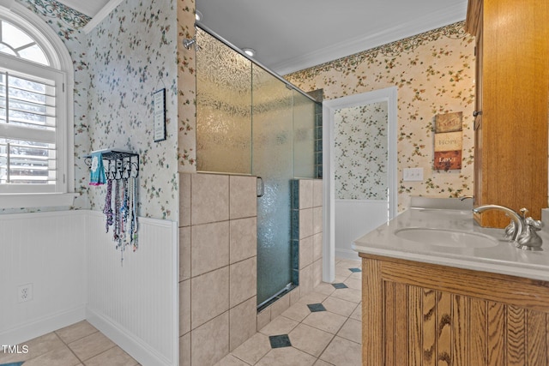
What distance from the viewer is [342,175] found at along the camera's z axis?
155 inches

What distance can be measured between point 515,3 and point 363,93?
4.90ft

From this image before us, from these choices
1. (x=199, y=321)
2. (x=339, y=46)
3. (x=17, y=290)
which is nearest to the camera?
(x=199, y=321)

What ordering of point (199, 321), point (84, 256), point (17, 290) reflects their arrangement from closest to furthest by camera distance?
point (199, 321), point (17, 290), point (84, 256)

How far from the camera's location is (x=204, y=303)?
60.2 inches

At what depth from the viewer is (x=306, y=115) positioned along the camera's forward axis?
2.81m

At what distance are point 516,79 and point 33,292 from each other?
3112 millimetres

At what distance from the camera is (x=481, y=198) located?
1.17 metres

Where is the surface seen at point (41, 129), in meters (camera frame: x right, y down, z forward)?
(-1.70, -0.39, 1.88)

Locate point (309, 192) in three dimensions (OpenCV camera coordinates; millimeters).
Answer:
(362, 98, 2682)

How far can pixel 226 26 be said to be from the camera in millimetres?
2318

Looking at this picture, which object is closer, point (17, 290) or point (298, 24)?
point (17, 290)

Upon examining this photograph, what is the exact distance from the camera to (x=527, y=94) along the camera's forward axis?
1.09 m

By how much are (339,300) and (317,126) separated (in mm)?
1858

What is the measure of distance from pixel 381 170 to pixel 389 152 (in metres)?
1.24

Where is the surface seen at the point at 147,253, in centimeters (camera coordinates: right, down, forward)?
(-75, 42, 154)

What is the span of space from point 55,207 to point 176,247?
50.9 inches

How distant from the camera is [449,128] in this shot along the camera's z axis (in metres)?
2.14

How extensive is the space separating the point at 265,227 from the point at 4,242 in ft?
5.83

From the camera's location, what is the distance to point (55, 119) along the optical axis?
1.97m

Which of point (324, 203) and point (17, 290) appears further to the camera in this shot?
point (324, 203)

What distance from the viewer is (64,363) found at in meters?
1.56

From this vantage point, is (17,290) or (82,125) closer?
(17,290)
